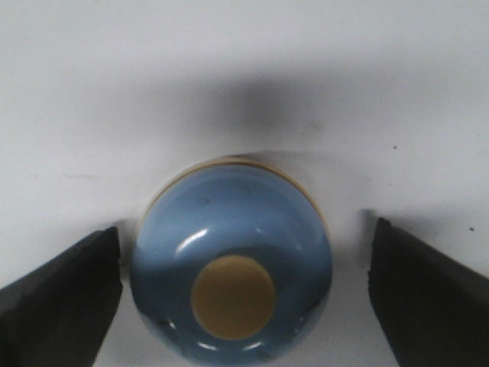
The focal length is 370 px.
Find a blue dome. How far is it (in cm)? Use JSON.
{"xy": [230, 261], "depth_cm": 9.0}
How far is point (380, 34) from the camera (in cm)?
13.2
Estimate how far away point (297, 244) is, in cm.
9.8
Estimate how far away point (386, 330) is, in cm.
9.7
